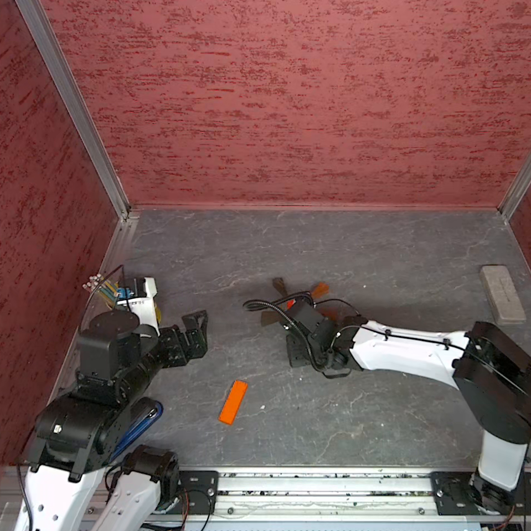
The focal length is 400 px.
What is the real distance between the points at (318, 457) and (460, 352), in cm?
44.4
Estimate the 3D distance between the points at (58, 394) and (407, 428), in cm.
78.8
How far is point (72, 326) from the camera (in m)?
1.01
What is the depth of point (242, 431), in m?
0.83
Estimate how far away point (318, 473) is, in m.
0.79
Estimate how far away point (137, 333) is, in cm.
49.2
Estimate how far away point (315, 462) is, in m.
0.79
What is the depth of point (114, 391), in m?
0.47
